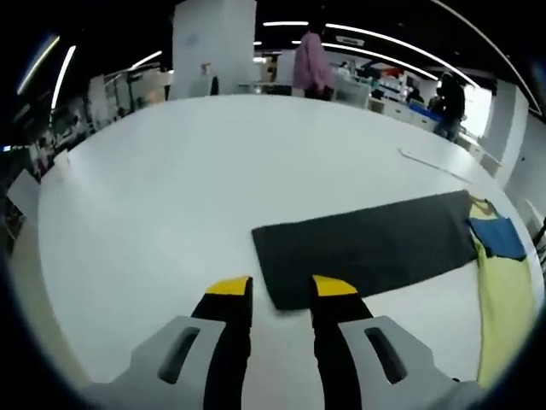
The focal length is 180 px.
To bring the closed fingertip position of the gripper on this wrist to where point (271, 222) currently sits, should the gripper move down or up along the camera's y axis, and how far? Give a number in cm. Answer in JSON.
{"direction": "up", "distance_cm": 2.7}

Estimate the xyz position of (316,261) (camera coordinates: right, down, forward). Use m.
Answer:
(0.031, 0.054, 0.151)

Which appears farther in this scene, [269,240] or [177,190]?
[177,190]

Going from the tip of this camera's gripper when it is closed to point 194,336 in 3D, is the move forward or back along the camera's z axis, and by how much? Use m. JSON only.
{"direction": "back", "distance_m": 0.073}

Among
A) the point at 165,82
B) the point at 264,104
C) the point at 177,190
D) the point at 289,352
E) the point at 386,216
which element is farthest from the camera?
the point at 165,82

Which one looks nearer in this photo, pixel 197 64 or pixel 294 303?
pixel 294 303

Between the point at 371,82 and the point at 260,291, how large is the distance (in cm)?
606.4

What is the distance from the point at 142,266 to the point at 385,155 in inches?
18.58

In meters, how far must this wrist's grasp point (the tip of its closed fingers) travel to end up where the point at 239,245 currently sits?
0.057

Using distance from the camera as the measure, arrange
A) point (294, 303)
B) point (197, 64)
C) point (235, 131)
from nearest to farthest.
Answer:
point (294, 303)
point (235, 131)
point (197, 64)

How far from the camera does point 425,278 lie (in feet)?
0.424

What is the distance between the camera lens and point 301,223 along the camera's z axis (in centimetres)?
18.5

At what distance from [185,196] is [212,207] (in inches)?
2.10

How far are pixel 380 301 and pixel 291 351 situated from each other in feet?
0.280

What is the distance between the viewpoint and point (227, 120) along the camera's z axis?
0.515m

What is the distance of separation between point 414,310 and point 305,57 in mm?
1854

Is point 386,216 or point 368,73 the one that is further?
point 368,73

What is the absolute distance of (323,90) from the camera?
1421 millimetres

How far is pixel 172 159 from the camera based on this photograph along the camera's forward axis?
31.0 centimetres

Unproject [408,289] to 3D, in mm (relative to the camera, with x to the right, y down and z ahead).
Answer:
(122, 84, 125)

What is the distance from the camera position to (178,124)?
512 mm

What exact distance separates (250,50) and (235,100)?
2.245 meters

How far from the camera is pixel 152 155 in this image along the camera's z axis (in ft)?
1.083

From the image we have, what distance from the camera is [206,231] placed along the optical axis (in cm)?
17.7

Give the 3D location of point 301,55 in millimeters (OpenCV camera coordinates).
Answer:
(200, -1383, 1316)

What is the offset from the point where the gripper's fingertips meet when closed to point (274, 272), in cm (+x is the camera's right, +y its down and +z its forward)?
(-0.3, 0.9, 1.9)

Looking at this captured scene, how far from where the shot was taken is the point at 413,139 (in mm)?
507
